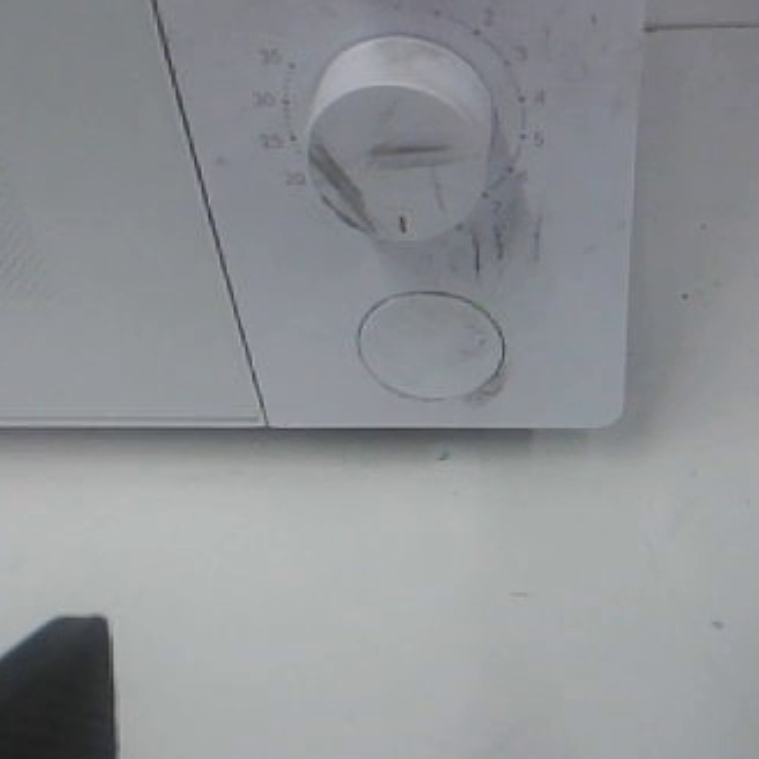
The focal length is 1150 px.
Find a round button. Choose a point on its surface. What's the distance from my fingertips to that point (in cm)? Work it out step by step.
Where the fingertips would meet: at (455, 695), depth ~ 12.0 cm
Round button: at (431, 345), depth ~ 27.7 cm
Ahead = object depth - fingertip depth = 27.7 - 12.0 = 15.7 cm
Right of the fingertips ~ -0.6 cm
Down from the fingertips ~ -4.3 cm
Straight-line distance = sqrt(ahead**2 + right**2 + down**2) = sqrt(15.7**2 + (-0.6)**2 + (-4.3)**2) = 16.3 cm
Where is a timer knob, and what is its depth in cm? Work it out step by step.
Position in the image: (399, 137)
Opposite edges: (386, 240), (412, 38)
Span in the image = sqrt((412 - 386)**2 + (240 - 38)**2) = 204 px
Physical span ~ 3.9 cm
Distance = focal length * physical span / span in the image = 1150 * 3.9 / 204 = 22.0 cm
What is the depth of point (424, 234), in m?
0.233
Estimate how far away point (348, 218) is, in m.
0.232
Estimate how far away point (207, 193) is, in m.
0.252
